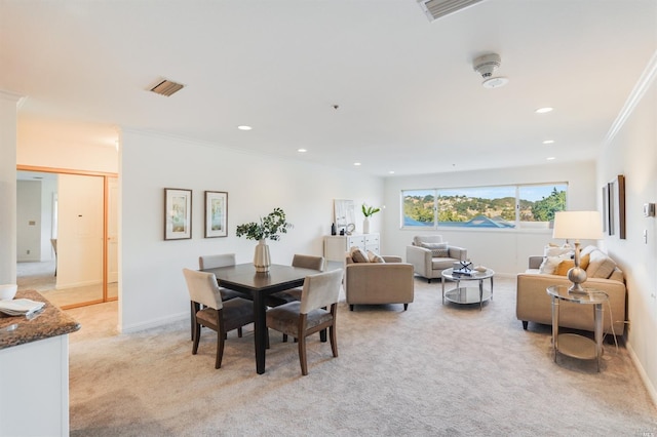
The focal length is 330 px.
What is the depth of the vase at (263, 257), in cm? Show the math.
Opposite edges: (260, 239), (262, 272)
Actual size: about 35.9 cm
Apparent size = sqrt((262 - 260)^2 + (272 - 239)^2) = 33 px
Depth = focal length * actual size / apparent size = 330 * 35.9 / 33 = 359.0 cm
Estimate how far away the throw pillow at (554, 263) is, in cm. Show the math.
Opposite edges: (543, 274), (563, 254)
Actual size: about 34.6 cm
Apparent size = sqrt((563 - 543)^2 + (274 - 254)^2) = 28 px
Depth = focal length * actual size / apparent size = 330 * 34.6 / 28 = 407.8 cm
